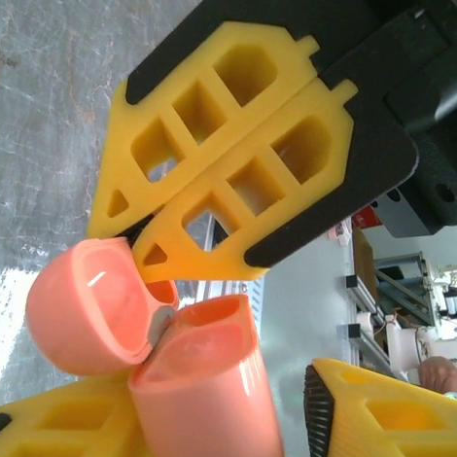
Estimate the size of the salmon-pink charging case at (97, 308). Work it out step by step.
True size ≈ 2.3 cm
Opposite edges: (49, 265), (148, 354)
Apparent size = √((148 − 49)² + (354 − 265)²) = 133 px
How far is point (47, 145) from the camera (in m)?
0.26
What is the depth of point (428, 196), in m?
0.11
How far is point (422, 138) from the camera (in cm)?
9.5
